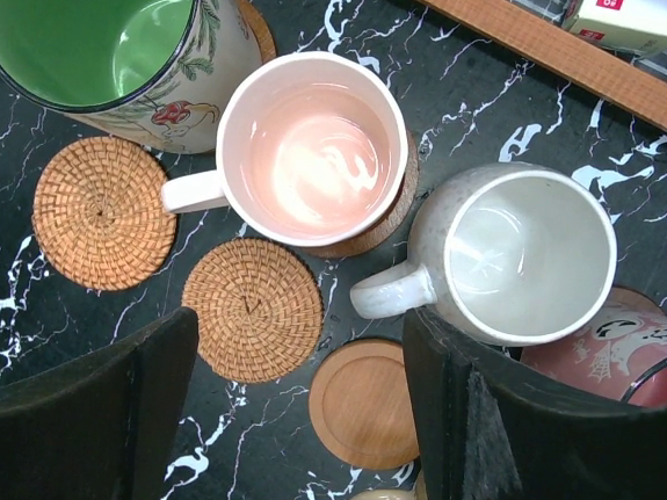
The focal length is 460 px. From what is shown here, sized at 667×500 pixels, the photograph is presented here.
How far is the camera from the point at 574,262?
233 mm

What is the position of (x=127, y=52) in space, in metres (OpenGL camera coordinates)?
(-0.130, 0.124, -0.287)

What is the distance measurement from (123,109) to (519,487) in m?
0.197

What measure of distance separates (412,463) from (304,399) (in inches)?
3.39

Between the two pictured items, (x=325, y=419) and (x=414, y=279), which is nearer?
(x=414, y=279)

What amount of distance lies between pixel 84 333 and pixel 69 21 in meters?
0.205

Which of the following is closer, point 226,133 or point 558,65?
point 226,133

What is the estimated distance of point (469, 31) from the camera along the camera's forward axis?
0.959ft

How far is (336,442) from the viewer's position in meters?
0.307

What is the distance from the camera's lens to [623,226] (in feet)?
0.950

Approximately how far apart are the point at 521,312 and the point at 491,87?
0.470 feet

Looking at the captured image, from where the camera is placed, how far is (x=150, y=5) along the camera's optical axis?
28.3cm

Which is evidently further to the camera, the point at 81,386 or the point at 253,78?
the point at 253,78

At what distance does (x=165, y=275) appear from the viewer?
0.318m

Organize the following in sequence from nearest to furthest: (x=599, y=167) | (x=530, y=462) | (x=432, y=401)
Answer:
(x=530, y=462)
(x=432, y=401)
(x=599, y=167)

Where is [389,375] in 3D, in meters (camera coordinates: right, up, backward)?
(0.037, -0.083, -0.301)

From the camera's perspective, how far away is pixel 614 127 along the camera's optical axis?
0.942ft

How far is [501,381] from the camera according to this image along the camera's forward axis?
0.273 ft

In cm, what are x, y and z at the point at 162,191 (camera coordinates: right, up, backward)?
(-8.6, 2.9, -22.9)

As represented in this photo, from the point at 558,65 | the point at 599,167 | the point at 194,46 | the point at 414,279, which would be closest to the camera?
the point at 194,46

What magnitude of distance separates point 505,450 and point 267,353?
0.823 feet

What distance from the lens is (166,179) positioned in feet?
1.011

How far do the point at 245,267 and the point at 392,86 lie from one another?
153mm
